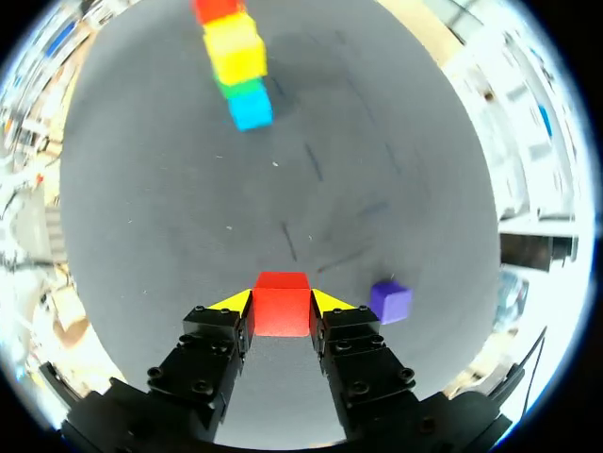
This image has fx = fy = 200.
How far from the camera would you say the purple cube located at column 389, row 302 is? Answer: Measured from the camera, the purple cube located at column 389, row 302 is 148 millimeters away.
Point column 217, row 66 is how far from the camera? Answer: Seen from the camera, point column 217, row 66 lies at a depth of 90 millimeters.
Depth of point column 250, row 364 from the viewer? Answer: The camera depth at point column 250, row 364 is 173 millimeters.
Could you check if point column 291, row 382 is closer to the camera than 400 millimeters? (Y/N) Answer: Y.
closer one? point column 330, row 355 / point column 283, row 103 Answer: Weighing point column 330, row 355 against point column 283, row 103 for camera distance, the nearer is point column 330, row 355.
